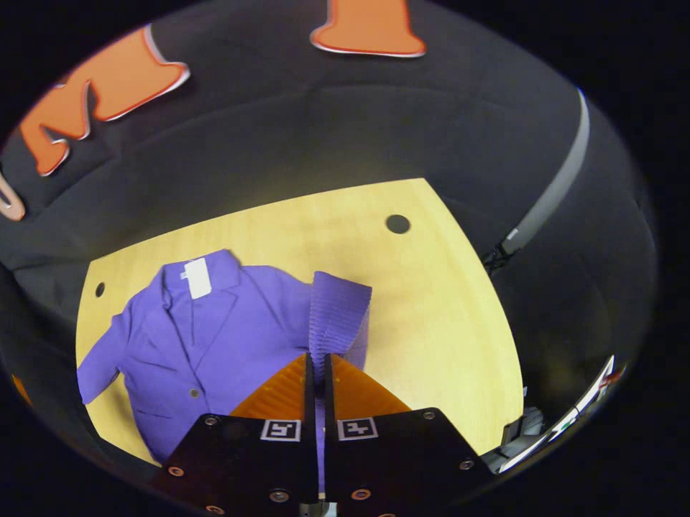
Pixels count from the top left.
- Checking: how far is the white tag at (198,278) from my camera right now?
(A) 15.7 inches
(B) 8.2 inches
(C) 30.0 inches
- A
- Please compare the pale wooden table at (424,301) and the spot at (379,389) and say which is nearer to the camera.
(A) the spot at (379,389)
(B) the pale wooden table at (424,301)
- A
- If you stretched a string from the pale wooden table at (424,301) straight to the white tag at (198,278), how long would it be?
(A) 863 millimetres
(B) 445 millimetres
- B
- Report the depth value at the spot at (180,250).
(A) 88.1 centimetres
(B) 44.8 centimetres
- B
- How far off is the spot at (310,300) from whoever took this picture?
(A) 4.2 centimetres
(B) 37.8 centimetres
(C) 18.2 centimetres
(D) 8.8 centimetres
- B
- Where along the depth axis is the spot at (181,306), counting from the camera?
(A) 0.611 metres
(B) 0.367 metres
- B
